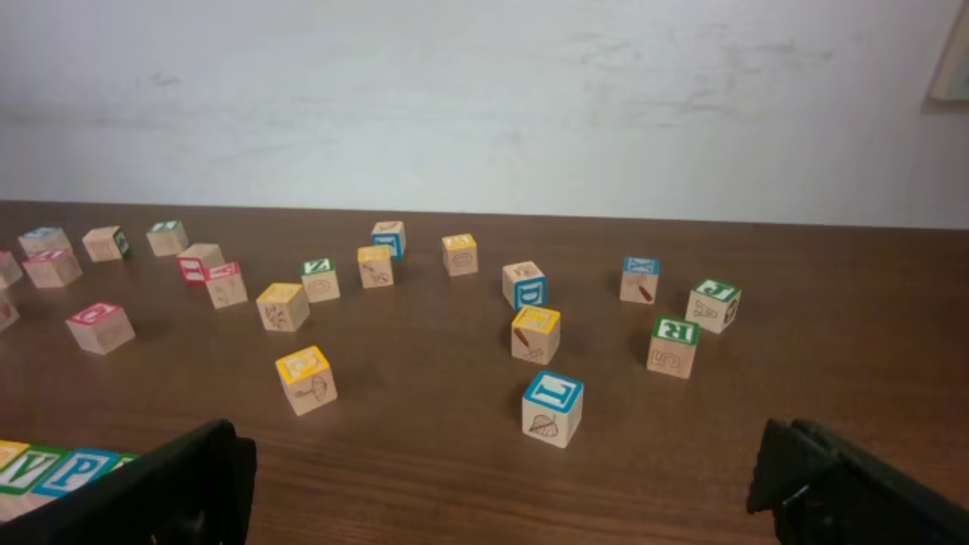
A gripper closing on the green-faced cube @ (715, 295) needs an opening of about 42 millimeters.
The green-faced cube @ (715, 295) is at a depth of 411 millimeters.
